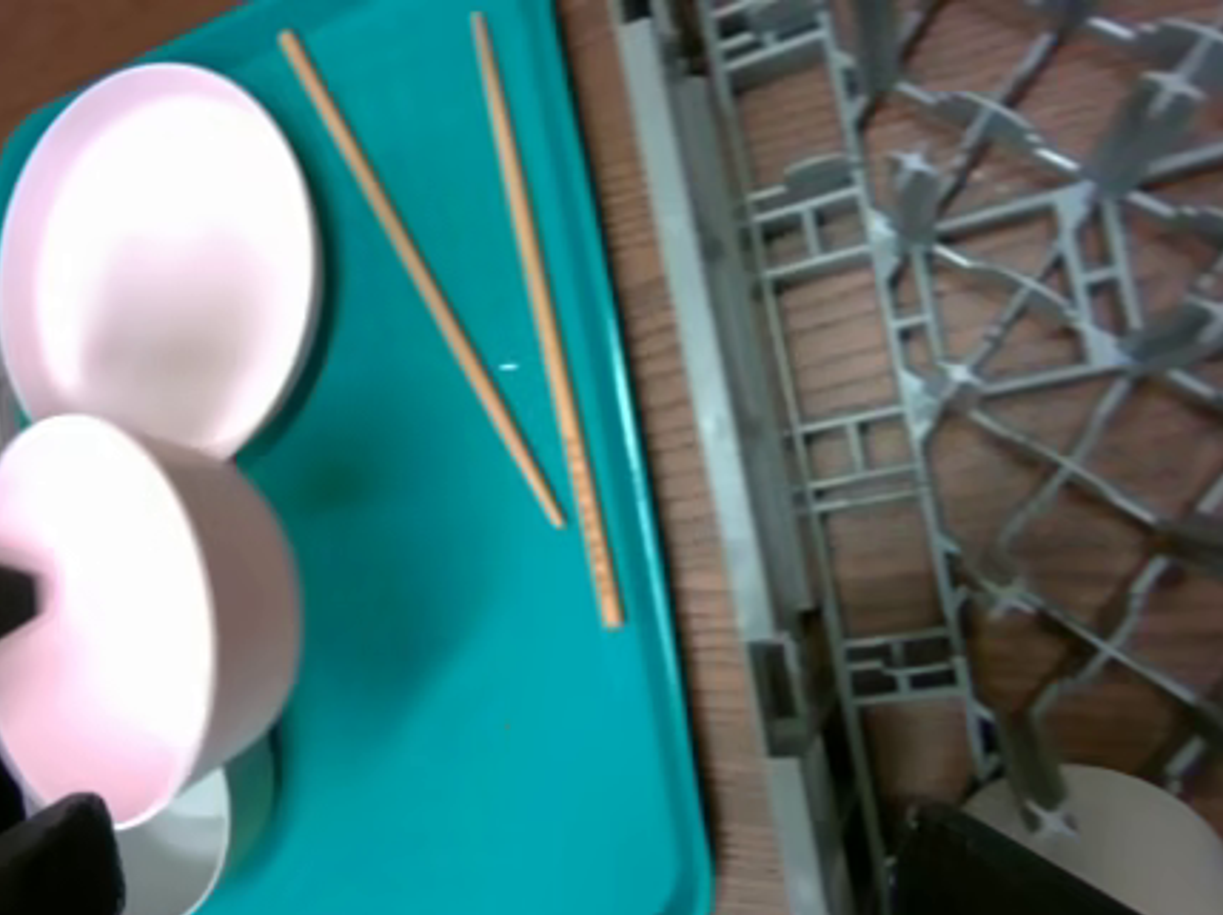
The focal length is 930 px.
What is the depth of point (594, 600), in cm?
34.7
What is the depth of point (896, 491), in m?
0.294
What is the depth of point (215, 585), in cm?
24.8
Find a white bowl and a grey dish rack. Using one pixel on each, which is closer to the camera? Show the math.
White bowl: pixel (132, 685), depth ≈ 30.4 cm
Grey dish rack: pixel (1173, 280), depth ≈ 26.1 cm
Comparison: 26.1 < 30.4
Closer to the camera: grey dish rack
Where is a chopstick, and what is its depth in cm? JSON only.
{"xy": [349, 152], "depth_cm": 38.0}
